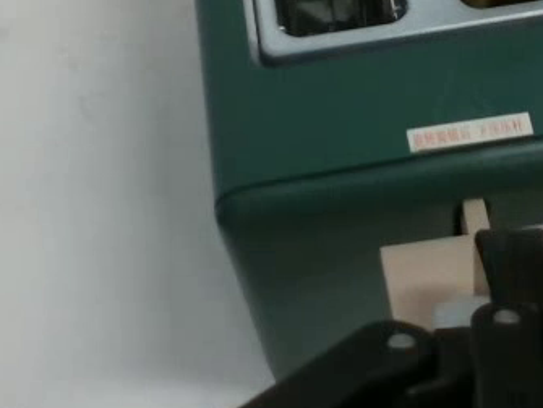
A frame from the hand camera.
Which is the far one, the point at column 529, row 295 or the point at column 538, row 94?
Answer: the point at column 538, row 94
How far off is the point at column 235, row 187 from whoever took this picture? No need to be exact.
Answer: 24 cm
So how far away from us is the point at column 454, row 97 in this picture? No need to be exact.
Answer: 24 cm
